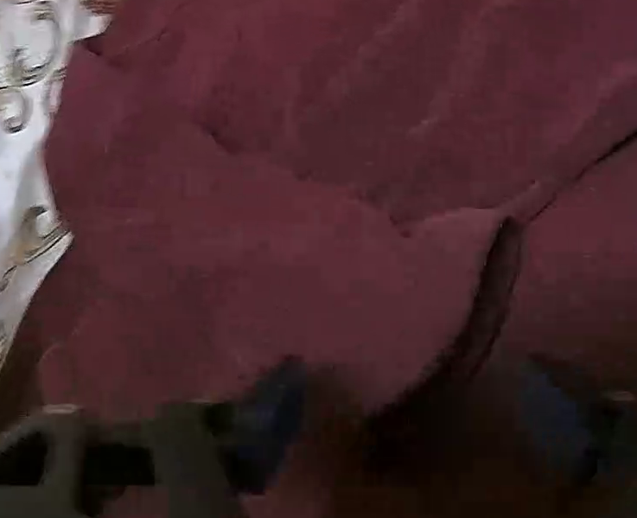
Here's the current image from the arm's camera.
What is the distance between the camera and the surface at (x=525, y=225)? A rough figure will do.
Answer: About 18 cm.
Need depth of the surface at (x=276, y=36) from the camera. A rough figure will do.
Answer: About 29 cm.
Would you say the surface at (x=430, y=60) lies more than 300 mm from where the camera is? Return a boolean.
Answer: False
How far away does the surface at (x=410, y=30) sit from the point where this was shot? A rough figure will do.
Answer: About 24 cm.
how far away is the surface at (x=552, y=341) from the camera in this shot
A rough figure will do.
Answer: About 16 cm.
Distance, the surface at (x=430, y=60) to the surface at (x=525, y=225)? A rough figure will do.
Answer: About 8 cm.
